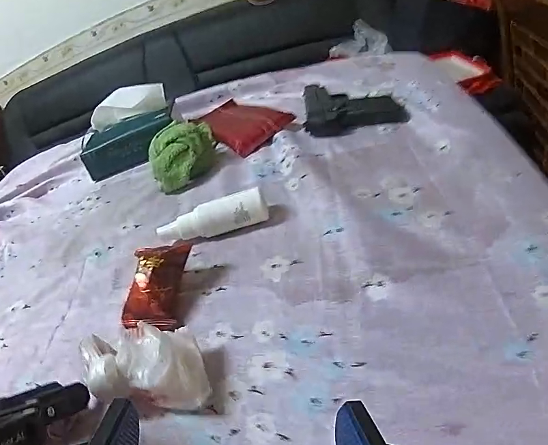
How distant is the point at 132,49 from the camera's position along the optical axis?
155.9 cm

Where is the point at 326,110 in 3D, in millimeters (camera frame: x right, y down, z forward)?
(64, -136, 491)

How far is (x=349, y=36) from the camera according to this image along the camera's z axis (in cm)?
140.2

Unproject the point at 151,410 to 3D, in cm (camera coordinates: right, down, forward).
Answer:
(-7.5, 11.5, 23.2)

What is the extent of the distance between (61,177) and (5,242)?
15.9cm

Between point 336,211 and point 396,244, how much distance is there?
0.219 feet

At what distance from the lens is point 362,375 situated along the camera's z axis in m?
0.218

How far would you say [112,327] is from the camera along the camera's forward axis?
305mm

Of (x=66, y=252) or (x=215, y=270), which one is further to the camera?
(x=66, y=252)

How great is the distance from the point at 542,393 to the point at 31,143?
201.9 centimetres

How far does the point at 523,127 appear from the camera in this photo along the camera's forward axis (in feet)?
3.166

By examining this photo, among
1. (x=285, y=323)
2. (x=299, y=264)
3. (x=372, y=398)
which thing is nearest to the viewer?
(x=372, y=398)

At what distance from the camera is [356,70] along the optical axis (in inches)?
25.26

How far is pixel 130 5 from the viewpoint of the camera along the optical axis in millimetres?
1614

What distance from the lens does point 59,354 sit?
29.4 centimetres

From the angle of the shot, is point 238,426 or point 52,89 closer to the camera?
point 238,426

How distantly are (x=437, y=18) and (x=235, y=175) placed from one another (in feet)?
3.347

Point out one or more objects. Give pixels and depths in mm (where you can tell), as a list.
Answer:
- white spray bottle (220, 213): 352 mm
- red snack wrapper (159, 285): 290 mm
- crumpled clear plastic bag (152, 367)
